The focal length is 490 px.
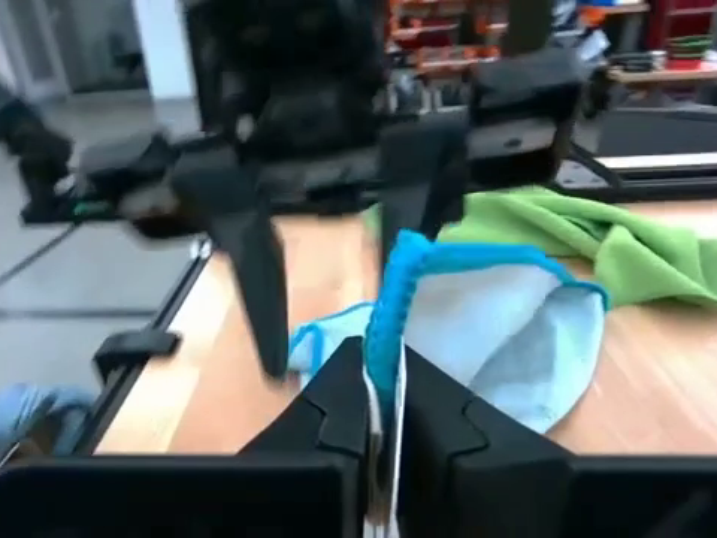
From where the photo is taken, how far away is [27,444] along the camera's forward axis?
0.712ft

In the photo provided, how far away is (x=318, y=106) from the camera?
0.594 feet

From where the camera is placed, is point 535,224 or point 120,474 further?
point 535,224

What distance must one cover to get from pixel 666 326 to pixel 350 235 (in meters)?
0.29

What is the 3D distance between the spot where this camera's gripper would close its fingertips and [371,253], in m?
0.38

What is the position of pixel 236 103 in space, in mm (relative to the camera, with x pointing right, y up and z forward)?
(-47, 63, 182)

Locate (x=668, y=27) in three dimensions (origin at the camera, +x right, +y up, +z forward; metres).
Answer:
(2.250, 1.760, 3.692)

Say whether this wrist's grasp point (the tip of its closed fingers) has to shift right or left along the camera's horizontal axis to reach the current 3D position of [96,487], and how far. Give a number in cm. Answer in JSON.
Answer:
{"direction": "left", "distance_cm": 2.1}

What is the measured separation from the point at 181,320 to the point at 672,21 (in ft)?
14.68

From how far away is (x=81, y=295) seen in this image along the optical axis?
6.525 feet

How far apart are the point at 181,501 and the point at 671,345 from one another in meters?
0.39

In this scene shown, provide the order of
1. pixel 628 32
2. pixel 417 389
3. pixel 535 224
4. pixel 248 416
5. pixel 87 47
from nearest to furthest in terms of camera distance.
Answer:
1. pixel 417 389
2. pixel 248 416
3. pixel 535 224
4. pixel 628 32
5. pixel 87 47

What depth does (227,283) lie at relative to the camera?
445 mm

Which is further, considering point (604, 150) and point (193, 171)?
point (604, 150)

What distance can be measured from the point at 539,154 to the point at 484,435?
15.6 centimetres

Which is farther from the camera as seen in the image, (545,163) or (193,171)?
(545,163)

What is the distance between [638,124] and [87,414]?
2.10 metres

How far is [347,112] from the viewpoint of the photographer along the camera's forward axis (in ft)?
0.60

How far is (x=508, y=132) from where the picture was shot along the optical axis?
18.1 cm

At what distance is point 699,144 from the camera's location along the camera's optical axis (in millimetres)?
1766

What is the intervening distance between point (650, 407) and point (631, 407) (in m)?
0.01

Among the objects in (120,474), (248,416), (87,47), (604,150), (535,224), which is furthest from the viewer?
(87,47)

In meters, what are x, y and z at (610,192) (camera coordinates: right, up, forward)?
(0.285, 0.088, 0.572)

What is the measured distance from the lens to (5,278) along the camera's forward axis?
213.1 centimetres

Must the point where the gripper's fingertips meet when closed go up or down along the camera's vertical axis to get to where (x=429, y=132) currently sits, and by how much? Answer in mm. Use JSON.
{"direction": "up", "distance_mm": 65}

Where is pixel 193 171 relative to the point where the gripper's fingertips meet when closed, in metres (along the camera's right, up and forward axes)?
(-0.061, 0.054, 0.061)

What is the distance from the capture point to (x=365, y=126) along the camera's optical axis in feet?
0.60
